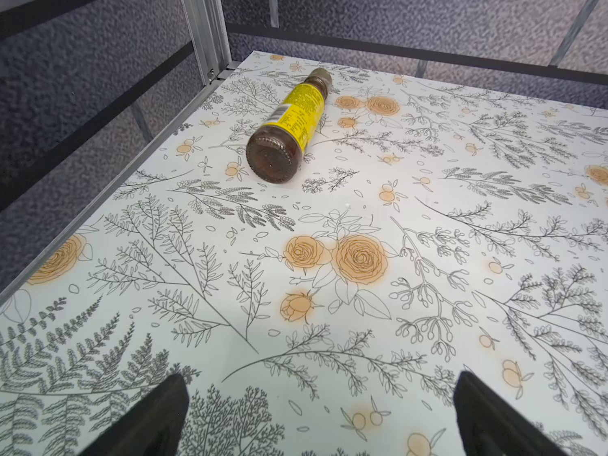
depth of the spot at pixel <514, 419>
In cm, please. Return JSON.
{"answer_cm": 6.7}
Please estimate how far the spot at pixel <514, 419> lies from the spot at pixel <217, 277>. In cm, please. Return JSON.
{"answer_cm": 16.4}
how far the spot at pixel <111, 294> from the spot at pixel <201, 229>
In cm, please. Return JSON.
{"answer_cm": 6.7}
